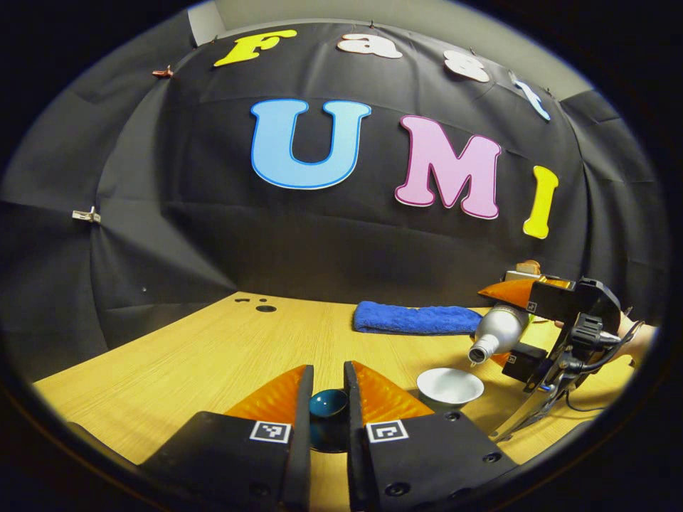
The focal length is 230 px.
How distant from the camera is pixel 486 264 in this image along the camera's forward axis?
646mm

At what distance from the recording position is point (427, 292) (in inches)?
25.86

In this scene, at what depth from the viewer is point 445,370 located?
0.702 ft

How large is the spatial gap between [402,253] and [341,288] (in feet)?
0.686

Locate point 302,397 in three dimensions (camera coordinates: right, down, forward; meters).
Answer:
(-0.018, 0.081, 0.092)

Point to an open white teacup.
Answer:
(450, 386)

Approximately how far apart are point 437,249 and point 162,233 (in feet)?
2.687

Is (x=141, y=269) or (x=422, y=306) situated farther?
(x=422, y=306)

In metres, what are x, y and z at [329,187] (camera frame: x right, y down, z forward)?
(-0.031, -0.206, 0.571)

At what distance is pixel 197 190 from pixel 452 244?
30.38 inches

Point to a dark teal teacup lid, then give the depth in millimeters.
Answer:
(329,404), 98 millimeters

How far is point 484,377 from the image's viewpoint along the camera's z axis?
0.799ft

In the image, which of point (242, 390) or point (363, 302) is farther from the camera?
point (363, 302)

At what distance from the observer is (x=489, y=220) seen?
61.3 cm

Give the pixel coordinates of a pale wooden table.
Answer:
(208, 362)

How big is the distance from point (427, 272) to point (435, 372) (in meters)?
0.464

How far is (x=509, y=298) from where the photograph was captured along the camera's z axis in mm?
212

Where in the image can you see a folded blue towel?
(417, 318)

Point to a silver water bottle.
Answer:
(498,332)

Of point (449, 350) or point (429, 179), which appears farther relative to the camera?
point (429, 179)

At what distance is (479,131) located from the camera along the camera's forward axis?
1.812 feet

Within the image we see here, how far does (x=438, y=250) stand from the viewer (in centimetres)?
62.9
